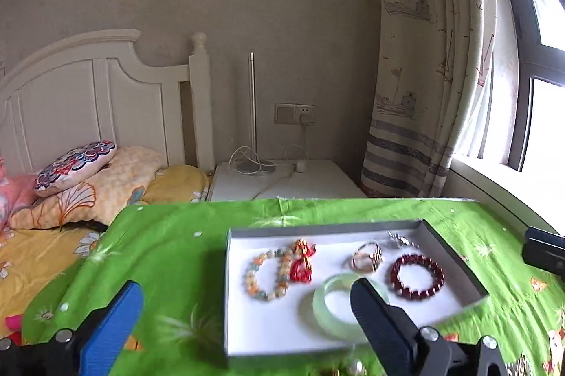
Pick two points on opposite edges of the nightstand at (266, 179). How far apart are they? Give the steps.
True size ≈ 51.6 cm
Edge pixels: (212, 181), (349, 178)
Size in pixels = √((349 − 212)² + (181 − 178)²) = 137 px
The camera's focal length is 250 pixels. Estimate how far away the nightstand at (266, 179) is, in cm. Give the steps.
Distance = focal length × true size ÷ size in pixels = 250 × 51.6 ÷ 137 = 94.2 cm
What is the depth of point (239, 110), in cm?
97.8
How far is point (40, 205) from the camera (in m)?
0.668
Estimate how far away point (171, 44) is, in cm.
82.6
